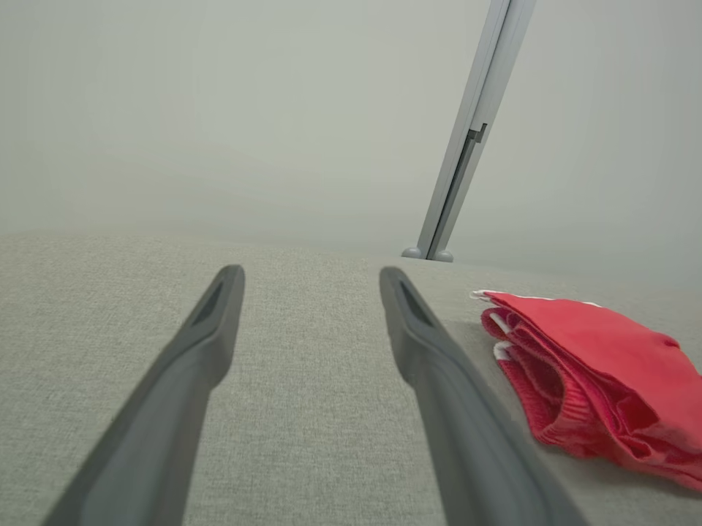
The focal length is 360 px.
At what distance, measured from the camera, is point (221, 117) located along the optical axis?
1.998ft

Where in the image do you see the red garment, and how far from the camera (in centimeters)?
[617,380], 20.9 centimeters

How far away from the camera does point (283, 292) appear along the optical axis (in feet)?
1.103

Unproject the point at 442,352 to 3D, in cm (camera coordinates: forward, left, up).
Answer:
(7.6, -1.9, -1.8)

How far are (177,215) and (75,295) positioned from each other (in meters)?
0.442

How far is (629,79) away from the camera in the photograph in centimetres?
62.9

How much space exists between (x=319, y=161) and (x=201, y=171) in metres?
0.226

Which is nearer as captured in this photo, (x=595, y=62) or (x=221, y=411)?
(x=221, y=411)

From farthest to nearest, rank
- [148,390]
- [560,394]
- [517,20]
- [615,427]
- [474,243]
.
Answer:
[474,243] → [517,20] → [560,394] → [615,427] → [148,390]

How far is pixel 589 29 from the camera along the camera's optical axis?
1.917 ft

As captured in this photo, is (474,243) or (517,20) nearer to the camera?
(517,20)

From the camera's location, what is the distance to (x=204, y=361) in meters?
0.074

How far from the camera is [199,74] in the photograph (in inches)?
22.53

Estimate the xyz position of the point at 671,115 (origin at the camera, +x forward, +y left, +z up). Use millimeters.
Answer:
(663, -588, 272)

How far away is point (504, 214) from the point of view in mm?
748

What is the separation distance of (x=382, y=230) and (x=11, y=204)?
2.520ft

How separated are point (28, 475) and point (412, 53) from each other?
0.675m

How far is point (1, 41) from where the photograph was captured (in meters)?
0.515
